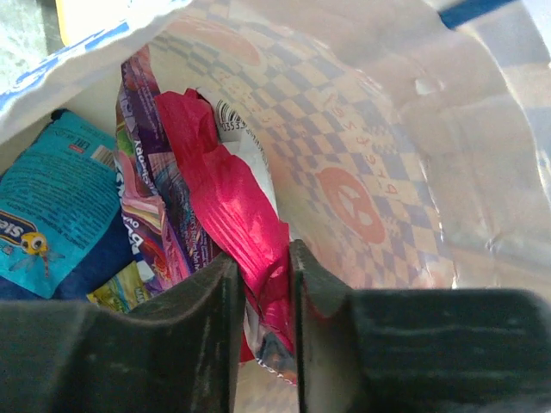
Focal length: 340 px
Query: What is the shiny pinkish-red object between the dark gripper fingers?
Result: It is a crumpled wrapper or packet.
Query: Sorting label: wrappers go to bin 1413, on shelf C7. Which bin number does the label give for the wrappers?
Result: The label says wrappers go to bin 1413.
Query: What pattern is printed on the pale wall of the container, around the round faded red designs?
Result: A checkered pattern
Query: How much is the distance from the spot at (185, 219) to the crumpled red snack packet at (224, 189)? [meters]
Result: 0.026 m.
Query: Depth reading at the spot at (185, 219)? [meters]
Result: 0.142 m.
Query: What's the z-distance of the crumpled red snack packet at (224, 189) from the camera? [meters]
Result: 0.128 m.
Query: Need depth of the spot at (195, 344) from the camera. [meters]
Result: 0.065 m.
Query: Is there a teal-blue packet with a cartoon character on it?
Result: Yes, there is.
